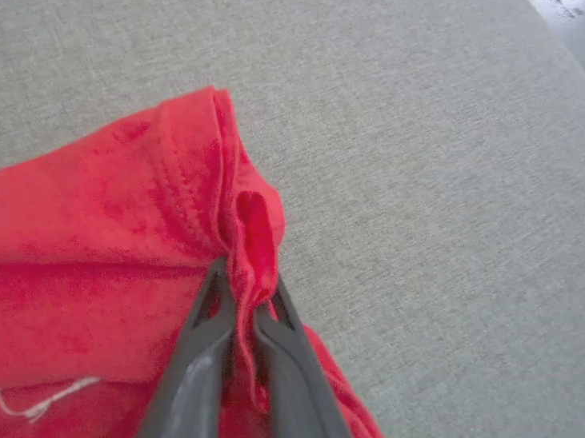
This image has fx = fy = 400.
Looking through the camera, the spot at (182, 53) is about 18.1 cm away.
The straight-line distance between the spot at (278, 104) and the spot at (182, 53) is 5.1 cm.
Of the spot at (583, 274) and the spot at (368, 291), the one with the larger depth is the spot at (583, 274).
In the comparison between the spot at (97, 121) and the spot at (278, 104), the closer to the camera is the spot at (97, 121).
The camera sees the spot at (330, 170) at a depth of 18.0 cm.
